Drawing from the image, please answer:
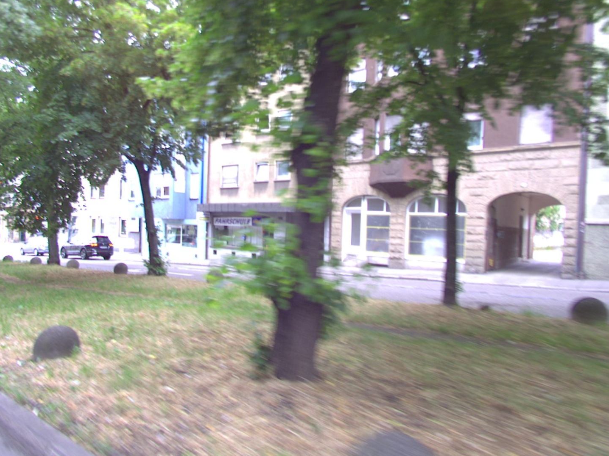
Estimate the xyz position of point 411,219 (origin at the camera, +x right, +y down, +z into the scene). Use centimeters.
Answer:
(458, -36, 1902)

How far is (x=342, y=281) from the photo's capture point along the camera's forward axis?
14.0m

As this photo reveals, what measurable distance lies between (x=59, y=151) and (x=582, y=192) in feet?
54.5

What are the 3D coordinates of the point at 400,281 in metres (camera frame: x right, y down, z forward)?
(3.25, 1.77, 14.90)

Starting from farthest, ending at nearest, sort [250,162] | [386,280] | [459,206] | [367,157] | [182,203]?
[182,203]
[250,162]
[459,206]
[367,157]
[386,280]

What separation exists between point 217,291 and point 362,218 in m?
15.1

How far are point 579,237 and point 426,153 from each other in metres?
5.97

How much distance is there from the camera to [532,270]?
61.8ft

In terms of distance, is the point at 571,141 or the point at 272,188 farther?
the point at 272,188

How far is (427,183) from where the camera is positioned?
18180mm

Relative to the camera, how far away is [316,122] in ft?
10.2

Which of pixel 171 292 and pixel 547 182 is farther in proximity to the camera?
pixel 547 182

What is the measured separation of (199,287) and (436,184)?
40.1ft

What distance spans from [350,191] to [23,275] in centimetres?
1389

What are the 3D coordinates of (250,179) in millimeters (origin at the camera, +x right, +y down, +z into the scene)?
(-3118, -2718, 24075)

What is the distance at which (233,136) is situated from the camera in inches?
198

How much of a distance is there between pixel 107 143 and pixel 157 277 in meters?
3.57

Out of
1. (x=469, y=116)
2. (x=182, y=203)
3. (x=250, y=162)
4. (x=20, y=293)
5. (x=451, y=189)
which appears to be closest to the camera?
(x=469, y=116)

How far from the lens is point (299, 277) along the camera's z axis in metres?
15.2

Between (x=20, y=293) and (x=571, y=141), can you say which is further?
(x=571, y=141)

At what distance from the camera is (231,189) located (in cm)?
2502

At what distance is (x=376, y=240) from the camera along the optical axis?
2048cm

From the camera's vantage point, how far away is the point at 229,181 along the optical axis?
82.8 feet
